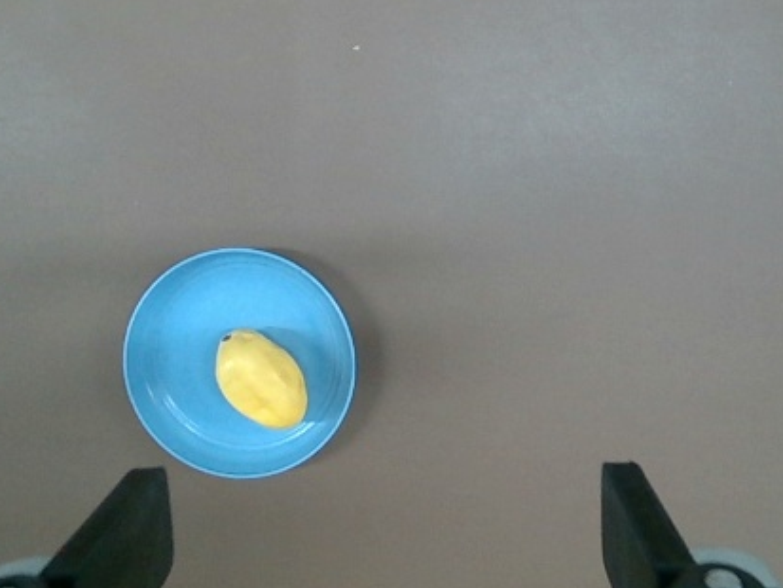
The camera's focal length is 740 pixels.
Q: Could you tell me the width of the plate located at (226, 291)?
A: 19.7 cm
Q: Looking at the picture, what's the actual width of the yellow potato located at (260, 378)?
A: 5.9 cm
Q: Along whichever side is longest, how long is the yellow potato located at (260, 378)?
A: 8.7 cm
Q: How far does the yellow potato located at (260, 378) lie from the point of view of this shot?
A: 58.4 cm
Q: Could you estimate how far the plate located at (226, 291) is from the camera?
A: 62.9 cm
